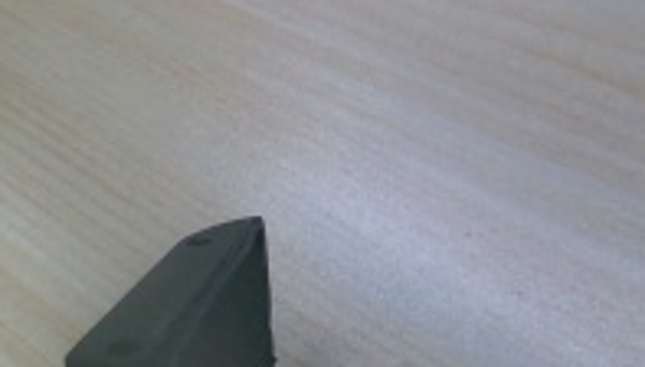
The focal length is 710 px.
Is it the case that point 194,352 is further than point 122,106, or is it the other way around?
point 122,106

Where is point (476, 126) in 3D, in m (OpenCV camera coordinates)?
(0.028, -0.010, 0.125)

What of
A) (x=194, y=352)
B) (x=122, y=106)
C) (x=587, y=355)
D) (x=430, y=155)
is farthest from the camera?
(x=122, y=106)

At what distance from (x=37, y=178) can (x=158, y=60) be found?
0.03 metres

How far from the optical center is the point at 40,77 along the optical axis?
15.2 centimetres

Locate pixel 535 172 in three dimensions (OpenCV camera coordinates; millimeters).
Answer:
(36, -2, 118)

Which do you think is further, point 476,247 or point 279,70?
point 279,70

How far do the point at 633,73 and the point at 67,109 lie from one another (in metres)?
0.11

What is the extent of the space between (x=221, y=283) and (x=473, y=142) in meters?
0.06

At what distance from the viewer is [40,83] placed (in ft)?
0.49

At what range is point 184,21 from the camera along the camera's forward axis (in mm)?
151

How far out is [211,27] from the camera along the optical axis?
5.84 inches

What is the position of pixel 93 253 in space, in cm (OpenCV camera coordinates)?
(-3.9, 1.2, 13.1)

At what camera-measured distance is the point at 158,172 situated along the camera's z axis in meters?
0.14

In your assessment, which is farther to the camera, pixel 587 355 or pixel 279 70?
pixel 279 70

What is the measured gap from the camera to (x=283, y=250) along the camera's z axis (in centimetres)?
12.3

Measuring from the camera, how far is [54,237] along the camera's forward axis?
0.440 feet

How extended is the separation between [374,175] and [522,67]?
34mm

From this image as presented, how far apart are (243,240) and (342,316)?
1.25 inches

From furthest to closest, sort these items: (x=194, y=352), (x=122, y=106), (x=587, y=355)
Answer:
(x=122, y=106) > (x=587, y=355) > (x=194, y=352)

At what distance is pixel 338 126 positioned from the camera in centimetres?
13.1

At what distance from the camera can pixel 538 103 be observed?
0.12 metres
